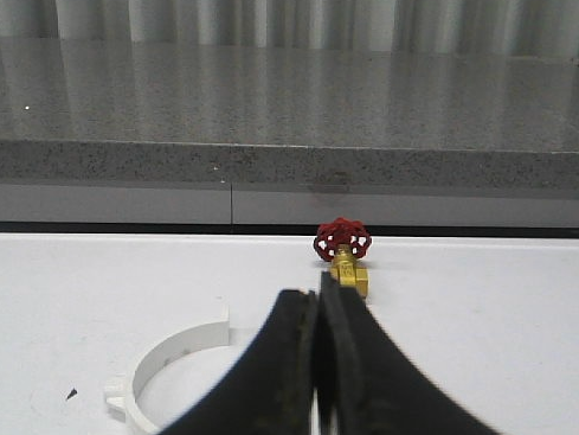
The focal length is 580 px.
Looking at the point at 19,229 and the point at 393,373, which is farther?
the point at 19,229

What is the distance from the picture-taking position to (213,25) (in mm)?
1026

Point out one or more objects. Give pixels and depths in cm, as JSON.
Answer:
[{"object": "red handwheel", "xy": [342, 240], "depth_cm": 52.6}]

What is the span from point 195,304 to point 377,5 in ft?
2.394

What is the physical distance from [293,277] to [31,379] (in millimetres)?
217

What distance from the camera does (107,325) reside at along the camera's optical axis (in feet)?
1.503

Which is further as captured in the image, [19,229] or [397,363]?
[19,229]

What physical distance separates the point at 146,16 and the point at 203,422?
1.076 m

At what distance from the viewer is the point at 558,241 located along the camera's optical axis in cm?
58.6

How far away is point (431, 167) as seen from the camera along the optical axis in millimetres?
559

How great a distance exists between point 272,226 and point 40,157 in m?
0.230

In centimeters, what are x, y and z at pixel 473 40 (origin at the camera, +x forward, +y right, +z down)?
(106.0, 34.2, -32.9)

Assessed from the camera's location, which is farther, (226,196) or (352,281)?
(226,196)

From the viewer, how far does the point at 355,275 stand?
0.486 meters

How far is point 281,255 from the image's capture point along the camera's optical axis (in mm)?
558

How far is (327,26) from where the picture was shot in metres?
1.017

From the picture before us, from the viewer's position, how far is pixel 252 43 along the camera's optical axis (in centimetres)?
104.7

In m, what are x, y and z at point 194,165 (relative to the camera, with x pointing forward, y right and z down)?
(0.562, -0.091, -0.050)
